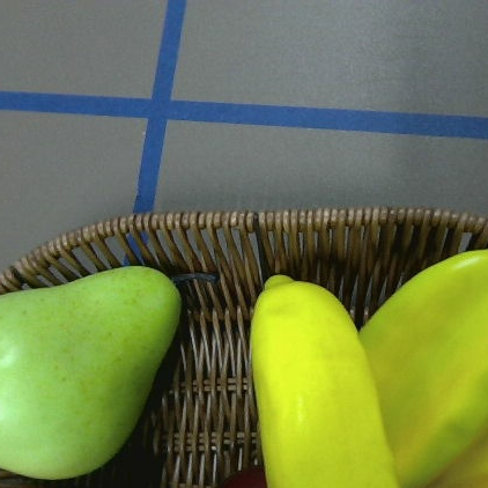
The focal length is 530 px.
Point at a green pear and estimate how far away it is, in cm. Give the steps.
Position in the image: (42, 372)
Edges: (41, 288), (83, 473)
Span in the image = √((83 − 41)² + (473 − 288)²) = 190 px
Actual span ≈ 6.8 cm
Depth = focal length × actual span ÷ span in the image = 530 × 6.8 ÷ 190 = 19.0 cm
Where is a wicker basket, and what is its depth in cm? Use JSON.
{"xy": [197, 434], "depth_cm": 23.4}
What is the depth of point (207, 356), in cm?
23.9
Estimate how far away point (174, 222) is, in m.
0.21
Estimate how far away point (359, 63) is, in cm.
25.2
